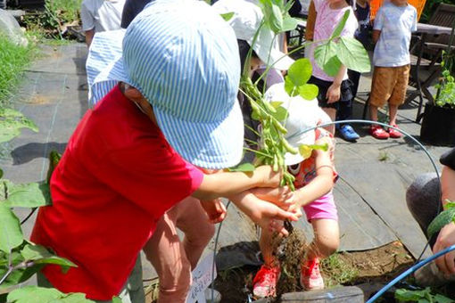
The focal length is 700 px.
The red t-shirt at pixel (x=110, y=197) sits 163.0 centimetres from the camera.
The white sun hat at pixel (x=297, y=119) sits 194.4 centimetres from the camera.
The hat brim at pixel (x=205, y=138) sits 143.9 centimetres from the camera.
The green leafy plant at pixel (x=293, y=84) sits 166.0 centimetres from the camera.
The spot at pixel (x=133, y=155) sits 151.6 centimetres from the camera.
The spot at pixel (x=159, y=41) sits 137.9 centimetres from the camera.
